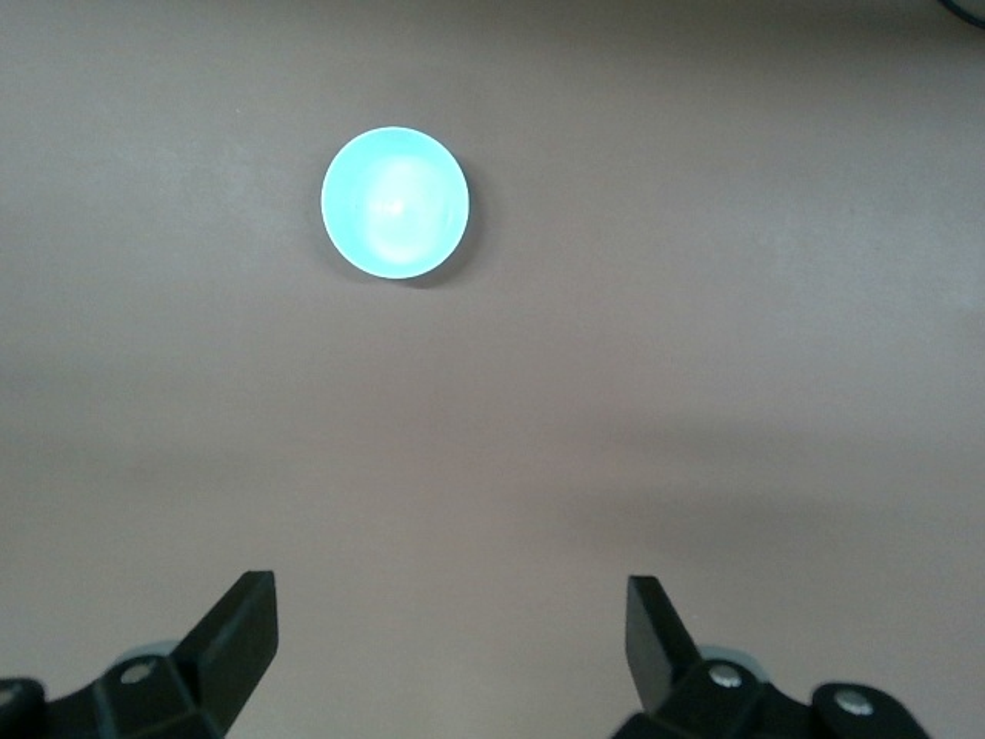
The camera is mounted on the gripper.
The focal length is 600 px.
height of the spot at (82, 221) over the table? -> Its height is 0 mm.
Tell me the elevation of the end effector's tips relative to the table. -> The tips are 388 mm up.
